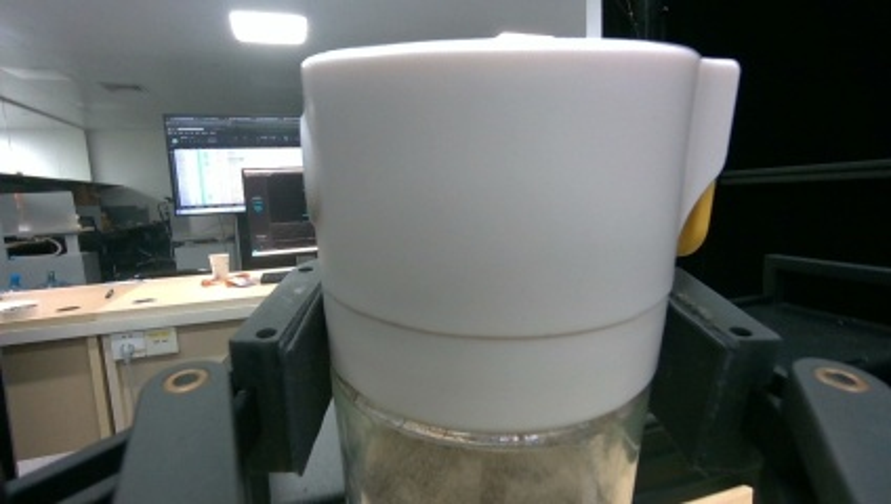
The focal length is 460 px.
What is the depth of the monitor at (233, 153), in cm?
329.7
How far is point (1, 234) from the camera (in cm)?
380.9
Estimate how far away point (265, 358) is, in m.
0.070
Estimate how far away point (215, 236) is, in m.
3.465
